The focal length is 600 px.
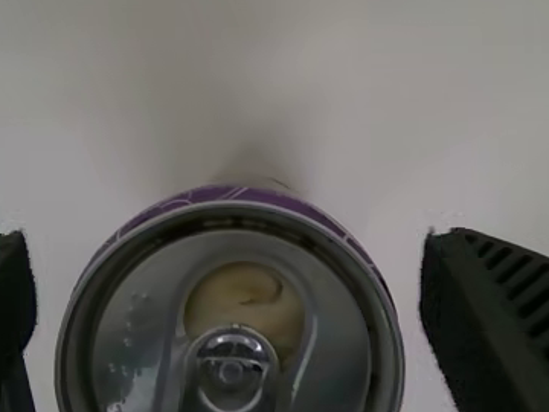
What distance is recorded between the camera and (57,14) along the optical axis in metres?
0.235

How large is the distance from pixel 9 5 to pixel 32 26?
12mm

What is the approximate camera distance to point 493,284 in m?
0.095

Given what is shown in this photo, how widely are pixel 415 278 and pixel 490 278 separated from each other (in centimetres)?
15.1

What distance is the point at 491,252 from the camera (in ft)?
0.339

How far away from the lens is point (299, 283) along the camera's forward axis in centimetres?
9.2

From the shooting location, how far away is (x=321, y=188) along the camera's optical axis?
0.242 metres

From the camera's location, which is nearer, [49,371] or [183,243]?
[183,243]

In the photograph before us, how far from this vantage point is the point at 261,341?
9.3 cm

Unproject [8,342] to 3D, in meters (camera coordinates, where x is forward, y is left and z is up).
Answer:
(0.105, 0.047, -0.024)

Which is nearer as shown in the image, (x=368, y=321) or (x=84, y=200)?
(x=368, y=321)

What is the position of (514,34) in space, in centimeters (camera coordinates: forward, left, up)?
(23.9, -9.6, 6.9)

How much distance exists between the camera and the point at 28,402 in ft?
0.806

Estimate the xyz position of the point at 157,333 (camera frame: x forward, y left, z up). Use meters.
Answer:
(0.094, 0.018, -0.020)

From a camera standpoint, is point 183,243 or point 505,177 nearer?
point 183,243

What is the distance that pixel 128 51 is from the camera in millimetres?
236

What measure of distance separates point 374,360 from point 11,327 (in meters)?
0.064

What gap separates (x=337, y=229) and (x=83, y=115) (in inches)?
6.80

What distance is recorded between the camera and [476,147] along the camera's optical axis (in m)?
0.242

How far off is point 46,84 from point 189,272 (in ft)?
0.568
